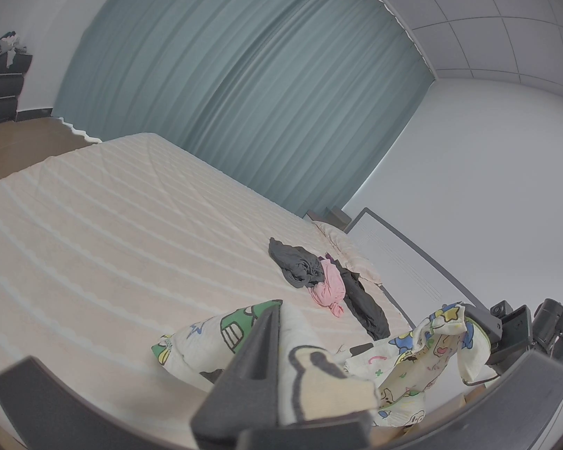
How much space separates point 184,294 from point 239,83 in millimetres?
1572

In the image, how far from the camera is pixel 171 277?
0.352 m

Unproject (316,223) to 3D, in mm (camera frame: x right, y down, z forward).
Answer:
(334, -15, 1705)

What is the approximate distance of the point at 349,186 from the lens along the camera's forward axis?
2.012 m

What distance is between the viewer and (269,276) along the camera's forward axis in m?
0.600

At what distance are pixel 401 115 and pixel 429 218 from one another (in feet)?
4.319

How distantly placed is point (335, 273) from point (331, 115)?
1498 millimetres

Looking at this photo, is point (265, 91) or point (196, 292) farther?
point (265, 91)

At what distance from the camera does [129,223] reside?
1.214 ft

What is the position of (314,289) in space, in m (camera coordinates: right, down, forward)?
(0.125, 0.245, 0.662)

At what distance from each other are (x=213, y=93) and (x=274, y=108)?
53.4 cm

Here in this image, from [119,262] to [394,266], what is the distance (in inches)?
65.24

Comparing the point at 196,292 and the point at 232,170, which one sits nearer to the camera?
the point at 196,292

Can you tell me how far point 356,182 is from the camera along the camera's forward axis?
199.9cm

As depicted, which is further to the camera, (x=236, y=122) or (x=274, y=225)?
(x=236, y=122)

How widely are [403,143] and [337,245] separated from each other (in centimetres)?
146.4

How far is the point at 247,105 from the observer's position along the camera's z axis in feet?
4.329

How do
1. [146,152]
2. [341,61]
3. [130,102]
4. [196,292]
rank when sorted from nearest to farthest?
[196,292]
[146,152]
[130,102]
[341,61]

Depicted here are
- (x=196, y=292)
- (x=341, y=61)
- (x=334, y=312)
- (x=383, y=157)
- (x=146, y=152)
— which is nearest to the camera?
(x=196, y=292)

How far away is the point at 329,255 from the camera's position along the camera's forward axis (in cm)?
112.4

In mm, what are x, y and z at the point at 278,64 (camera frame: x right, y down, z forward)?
(-24, -1347, 1179)

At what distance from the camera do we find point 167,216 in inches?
19.63

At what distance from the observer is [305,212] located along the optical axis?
2009 millimetres
